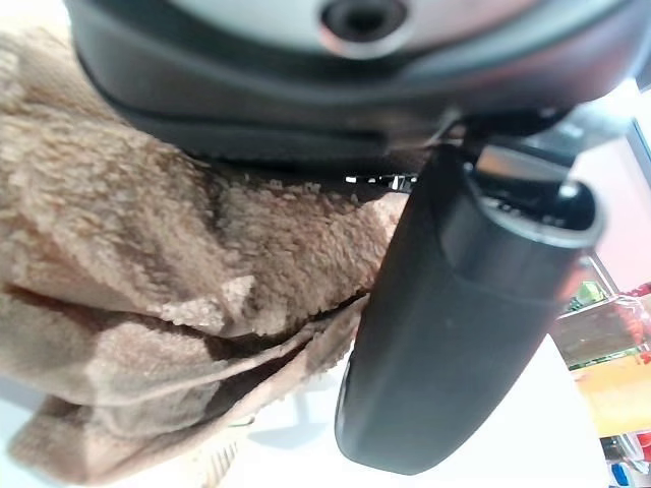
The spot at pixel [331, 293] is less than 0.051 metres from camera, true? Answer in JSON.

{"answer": false}

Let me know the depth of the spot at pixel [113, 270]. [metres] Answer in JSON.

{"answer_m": 0.079}

